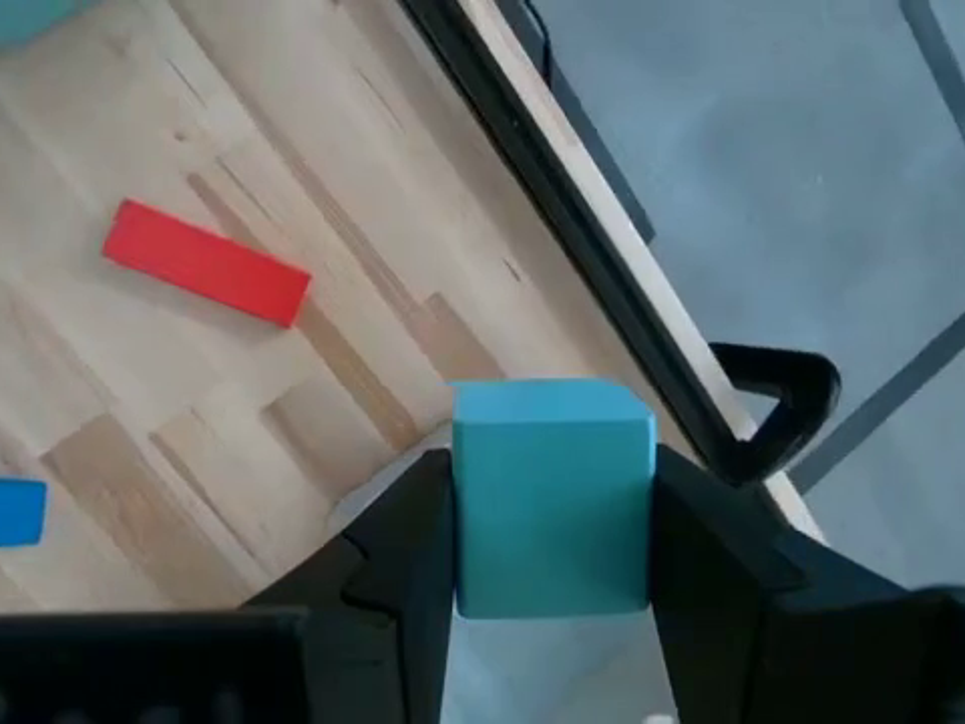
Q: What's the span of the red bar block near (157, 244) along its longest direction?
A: 90 mm
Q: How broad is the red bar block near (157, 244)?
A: 29 mm
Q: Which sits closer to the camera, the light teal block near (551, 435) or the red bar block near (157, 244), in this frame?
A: The light teal block
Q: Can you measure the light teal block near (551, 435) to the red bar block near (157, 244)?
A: 272 mm
